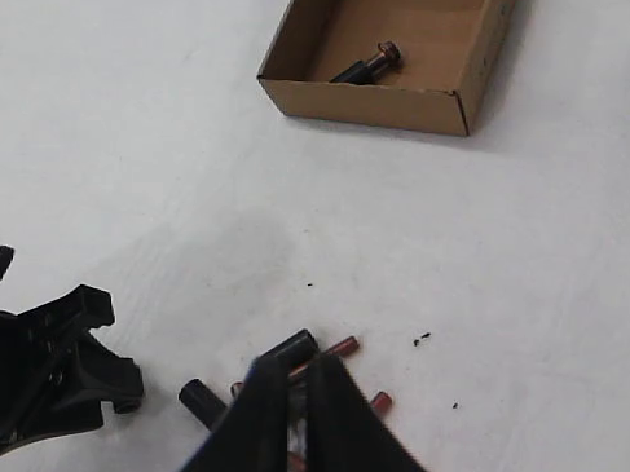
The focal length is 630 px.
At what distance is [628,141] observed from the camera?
39.2 cm

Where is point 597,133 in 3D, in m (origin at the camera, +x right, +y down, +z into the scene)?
(0.176, -0.064, 0.401)

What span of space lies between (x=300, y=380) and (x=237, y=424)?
0.308 metres

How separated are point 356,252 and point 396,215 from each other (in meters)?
0.037

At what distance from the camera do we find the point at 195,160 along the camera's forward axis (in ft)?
1.666

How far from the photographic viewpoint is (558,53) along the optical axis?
0.433 m

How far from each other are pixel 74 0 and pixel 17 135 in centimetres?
16.5

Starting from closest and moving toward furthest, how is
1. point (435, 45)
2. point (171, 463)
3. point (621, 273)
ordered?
point (621, 273) < point (171, 463) < point (435, 45)

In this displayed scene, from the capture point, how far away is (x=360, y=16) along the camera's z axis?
1.658ft

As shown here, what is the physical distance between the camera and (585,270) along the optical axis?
0.370 metres

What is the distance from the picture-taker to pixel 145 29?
1.962 feet

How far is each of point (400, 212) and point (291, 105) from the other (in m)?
0.121

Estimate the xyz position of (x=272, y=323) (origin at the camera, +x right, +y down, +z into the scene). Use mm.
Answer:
(-29, 59, 424)

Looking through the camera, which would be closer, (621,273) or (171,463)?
(621,273)

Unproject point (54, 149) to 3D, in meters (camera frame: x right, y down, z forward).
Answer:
(-0.239, -0.080, 0.573)

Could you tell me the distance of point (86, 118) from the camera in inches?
22.64

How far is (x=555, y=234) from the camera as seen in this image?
38.4cm

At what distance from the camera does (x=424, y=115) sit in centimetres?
42.1

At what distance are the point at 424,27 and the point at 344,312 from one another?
0.744 ft

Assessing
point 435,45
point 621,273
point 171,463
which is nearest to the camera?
point 621,273

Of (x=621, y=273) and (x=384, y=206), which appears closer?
(x=621, y=273)

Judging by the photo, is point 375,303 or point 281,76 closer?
point 375,303

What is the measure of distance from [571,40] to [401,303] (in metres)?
0.214
